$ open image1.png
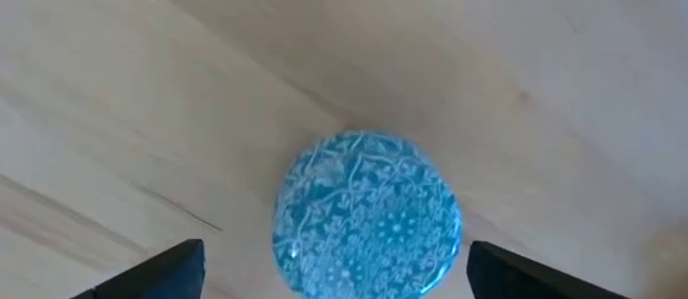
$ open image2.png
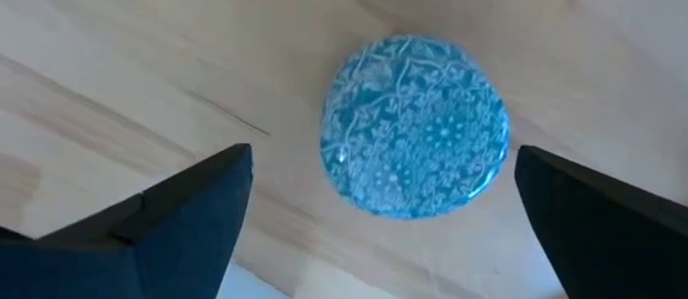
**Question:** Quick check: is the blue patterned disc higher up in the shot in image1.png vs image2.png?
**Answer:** no

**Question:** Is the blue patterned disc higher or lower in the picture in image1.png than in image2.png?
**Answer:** lower

